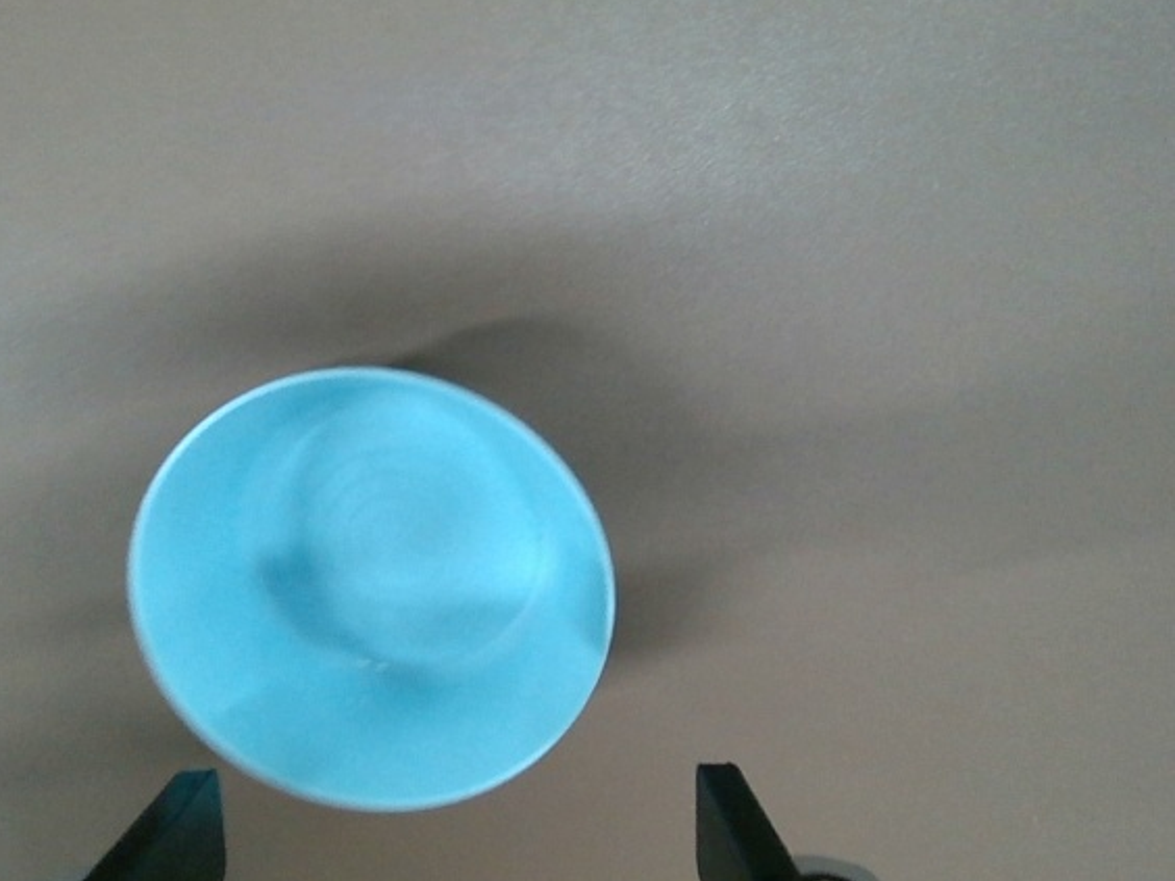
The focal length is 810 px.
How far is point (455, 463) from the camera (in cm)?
23.7
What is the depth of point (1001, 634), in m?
0.252
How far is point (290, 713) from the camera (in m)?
0.236
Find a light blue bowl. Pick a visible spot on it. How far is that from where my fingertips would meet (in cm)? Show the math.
Where the fingertips would meet: pixel (460, 784), depth ≈ 16.4 cm
Light blue bowl: pixel (371, 580), depth ≈ 24.9 cm
Ahead = object depth − fingertip depth = 24.9 − 16.4 = 8.5 cm
Right of the fingertips ≈ -3.3 cm
Down from the fingertips ≈ -3.2 cm
Distance = √(ahead² + right² + down²) = √(8.5² + (-3.3)² + (-3.2)²) = 9.7 cm
